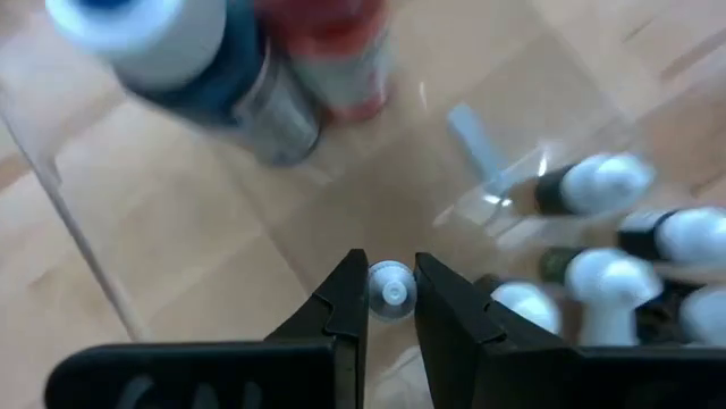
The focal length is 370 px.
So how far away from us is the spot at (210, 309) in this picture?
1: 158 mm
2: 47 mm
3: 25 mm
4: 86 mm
1

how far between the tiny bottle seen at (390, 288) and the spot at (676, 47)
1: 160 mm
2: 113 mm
1

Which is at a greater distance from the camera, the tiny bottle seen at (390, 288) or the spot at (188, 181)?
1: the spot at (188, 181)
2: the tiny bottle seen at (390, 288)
1

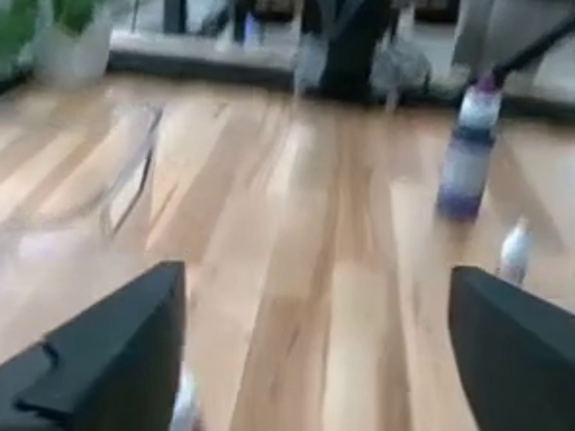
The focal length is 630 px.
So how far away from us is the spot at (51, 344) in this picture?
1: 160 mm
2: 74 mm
2

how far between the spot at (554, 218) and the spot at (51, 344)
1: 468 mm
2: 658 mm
1

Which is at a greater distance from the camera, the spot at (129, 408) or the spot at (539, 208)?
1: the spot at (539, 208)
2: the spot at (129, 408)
1

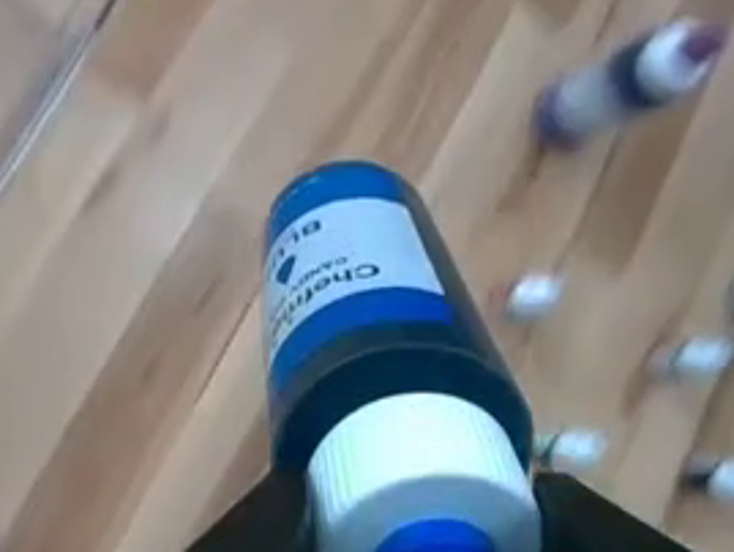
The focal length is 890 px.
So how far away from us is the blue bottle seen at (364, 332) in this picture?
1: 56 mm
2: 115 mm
2

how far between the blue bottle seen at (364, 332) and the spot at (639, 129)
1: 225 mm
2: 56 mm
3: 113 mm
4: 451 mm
4

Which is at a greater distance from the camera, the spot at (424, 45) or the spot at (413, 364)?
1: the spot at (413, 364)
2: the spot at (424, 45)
2

